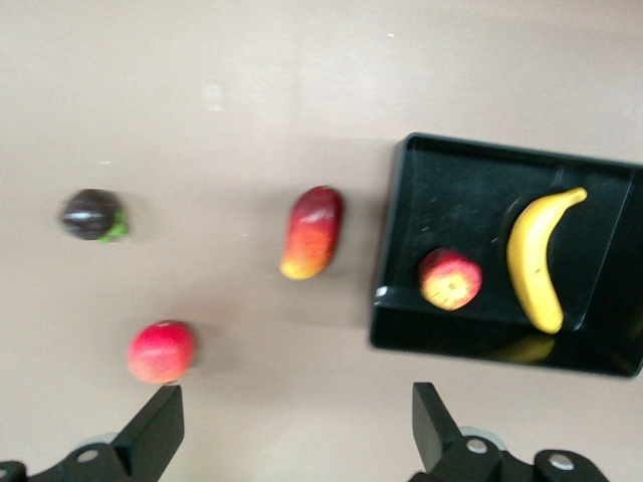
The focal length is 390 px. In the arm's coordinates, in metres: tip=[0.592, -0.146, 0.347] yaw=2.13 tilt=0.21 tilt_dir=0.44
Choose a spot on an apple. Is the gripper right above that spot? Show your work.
Apple: at (449, 278)
Going straight down, the gripper lands at: (321, 223)
Error right in the picture ~ 0.149 m
Error up in the picture ~ -0.067 m
Picture right, in the arm's axes = (cos(yaw), sin(yaw)) = (cos(2.13), sin(2.13)) = (-0.531, 0.848)
Picture up, in the arm's axes = (-sin(yaw), cos(yaw)) = (-0.848, -0.531)
Move = error right * picture right + error up * picture up = 0.149 * (-0.531, 0.848) + (-0.067) * (-0.848, -0.531) = (-0.022, 0.162) m
Goal = tip + move = (0.592, -0.146) + (-0.022, 0.162) = (0.570, 0.016) m
Distance to move = sqrt((-0.022)**2 + 0.162**2) = 0.163 m
Lined up (within 0.02 m)? 0.163 >= 0.02, so no
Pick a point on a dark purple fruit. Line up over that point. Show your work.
Dark purple fruit: at (90, 215)
Going straight down, the gripper lands at: (321, 223)
Error right in the picture ~ -0.270 m
Error up in the picture ~ 0.013 m
Picture right, in the arm's axes = (cos(yaw), sin(yaw)) = (cos(2.13), sin(2.13)) = (-0.531, 0.848)
Picture up, in the arm's axes = (-sin(yaw), cos(yaw)) = (-0.848, -0.531)
Move = error right * picture right + error up * picture up = -0.270 * (-0.531, 0.848) + 0.013 * (-0.848, -0.531) = (0.132, -0.236) m
Goal = tip + move = (0.592, -0.146) + (0.132, -0.236) = (0.724, -0.382) m
Distance to move = sqrt(0.132**2 + (-0.236)**2) = 0.270 m
Lined up already (within 0.02 m)? 0.270 >= 0.02, so no
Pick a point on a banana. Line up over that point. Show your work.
Banana: at (536, 261)
Going straight down, the gripper lands at: (321, 223)
Error right in the picture ~ 0.262 m
Error up in the picture ~ -0.058 m
Picture right, in the arm's axes = (cos(yaw), sin(yaw)) = (cos(2.13), sin(2.13)) = (-0.531, 0.848)
Picture up, in the arm's axes = (-sin(yaw), cos(yaw)) = (-0.848, -0.531)
Move = error right * picture right + error up * picture up = 0.262 * (-0.531, 0.848) + (-0.058) * (-0.848, -0.531) = (-0.090, 0.253) m
Goal = tip + move = (0.592, -0.146) + (-0.090, 0.253) = (0.502, 0.107) m
Distance to move = sqrt((-0.090)**2 + 0.253**2) = 0.269 m
Lined up already (within 0.02 m)? 0.269 >= 0.02, so no
